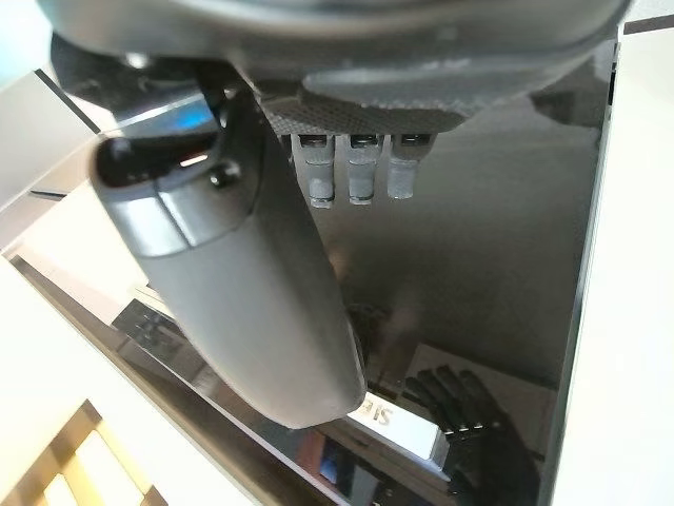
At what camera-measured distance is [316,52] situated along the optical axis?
1.87 inches

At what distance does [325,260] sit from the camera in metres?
0.082

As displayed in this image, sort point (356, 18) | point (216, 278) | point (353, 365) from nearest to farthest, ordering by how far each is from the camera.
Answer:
1. point (356, 18)
2. point (216, 278)
3. point (353, 365)

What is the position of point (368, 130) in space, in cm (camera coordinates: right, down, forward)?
(0.9, -3.7, 8.8)

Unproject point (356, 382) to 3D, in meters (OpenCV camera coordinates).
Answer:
(0.006, 0.038, 0.101)

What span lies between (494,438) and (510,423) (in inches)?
0.58

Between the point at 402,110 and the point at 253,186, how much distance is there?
41 millimetres

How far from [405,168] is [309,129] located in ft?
0.239

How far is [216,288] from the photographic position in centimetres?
6.5

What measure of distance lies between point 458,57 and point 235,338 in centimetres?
6.8

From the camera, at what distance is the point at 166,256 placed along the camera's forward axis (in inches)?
2.37

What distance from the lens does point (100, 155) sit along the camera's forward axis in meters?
0.057

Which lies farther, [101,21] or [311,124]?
[311,124]

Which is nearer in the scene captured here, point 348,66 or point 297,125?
point 348,66

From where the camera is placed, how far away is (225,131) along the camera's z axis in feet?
0.185

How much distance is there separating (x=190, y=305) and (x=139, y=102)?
3.8 centimetres

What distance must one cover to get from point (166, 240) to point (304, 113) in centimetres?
4.2

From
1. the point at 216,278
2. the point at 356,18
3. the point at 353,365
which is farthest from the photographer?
the point at 353,365

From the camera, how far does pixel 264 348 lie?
2.98 inches

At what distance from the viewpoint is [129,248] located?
62 millimetres

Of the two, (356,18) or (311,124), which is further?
(311,124)

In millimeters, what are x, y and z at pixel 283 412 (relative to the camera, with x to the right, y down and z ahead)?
(-16, 44, 94)

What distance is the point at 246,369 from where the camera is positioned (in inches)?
3.09
